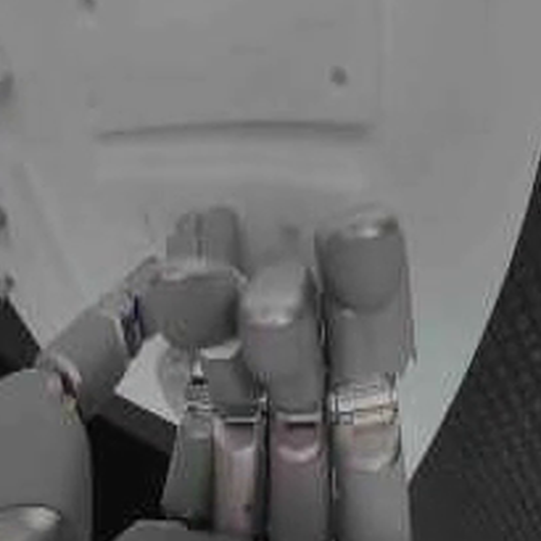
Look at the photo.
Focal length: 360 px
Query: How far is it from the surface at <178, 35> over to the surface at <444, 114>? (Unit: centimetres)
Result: 7.8 centimeters or so.
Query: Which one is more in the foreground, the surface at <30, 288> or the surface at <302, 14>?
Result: The surface at <302, 14> is closer.
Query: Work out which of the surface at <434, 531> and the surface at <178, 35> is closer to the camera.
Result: It's the surface at <178, 35>.
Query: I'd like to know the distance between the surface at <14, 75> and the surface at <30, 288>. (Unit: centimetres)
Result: Around 14.6 centimeters.
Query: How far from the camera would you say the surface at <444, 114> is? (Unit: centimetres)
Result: 9.6 centimeters.
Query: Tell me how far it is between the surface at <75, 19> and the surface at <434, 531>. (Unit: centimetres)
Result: I'd say 33.8 centimeters.
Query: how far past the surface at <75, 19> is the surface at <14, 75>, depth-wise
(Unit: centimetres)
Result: Something like 2.6 centimeters.
